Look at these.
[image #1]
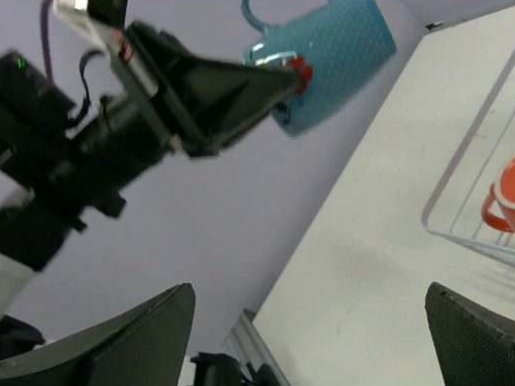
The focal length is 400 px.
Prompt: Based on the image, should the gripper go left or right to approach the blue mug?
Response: right

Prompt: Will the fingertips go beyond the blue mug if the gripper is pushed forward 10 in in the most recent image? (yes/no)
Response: yes

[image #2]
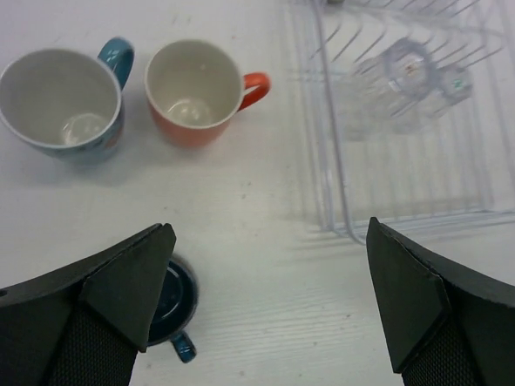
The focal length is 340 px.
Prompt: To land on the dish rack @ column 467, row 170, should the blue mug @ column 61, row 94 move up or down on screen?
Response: down

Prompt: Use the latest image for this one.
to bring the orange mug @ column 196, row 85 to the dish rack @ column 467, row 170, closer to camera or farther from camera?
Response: farther

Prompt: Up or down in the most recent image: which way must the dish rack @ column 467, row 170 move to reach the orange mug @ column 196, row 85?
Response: up

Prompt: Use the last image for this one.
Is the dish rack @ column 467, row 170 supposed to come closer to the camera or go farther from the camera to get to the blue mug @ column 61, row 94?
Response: closer

